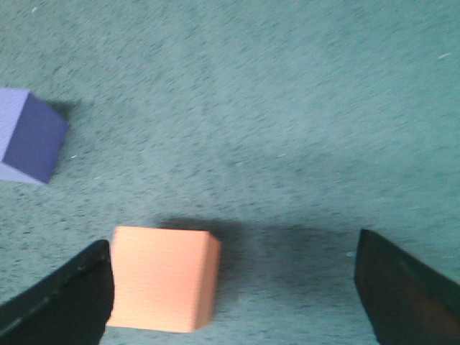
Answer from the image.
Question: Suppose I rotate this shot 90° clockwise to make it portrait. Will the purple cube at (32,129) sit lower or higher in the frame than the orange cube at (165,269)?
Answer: higher

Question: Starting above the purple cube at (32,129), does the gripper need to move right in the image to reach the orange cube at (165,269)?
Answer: yes

